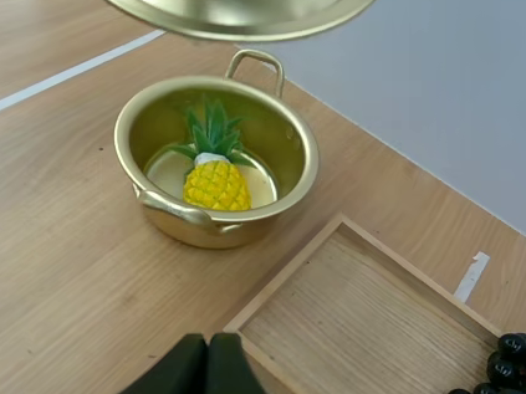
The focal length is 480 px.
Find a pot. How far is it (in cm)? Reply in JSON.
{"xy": [280, 146], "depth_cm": 44.7}
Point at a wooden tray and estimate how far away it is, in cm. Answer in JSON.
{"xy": [357, 344], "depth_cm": 37.4}
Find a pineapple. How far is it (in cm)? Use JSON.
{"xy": [216, 185], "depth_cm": 37.7}
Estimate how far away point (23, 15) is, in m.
0.55
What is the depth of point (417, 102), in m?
0.49
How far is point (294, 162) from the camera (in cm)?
42.8
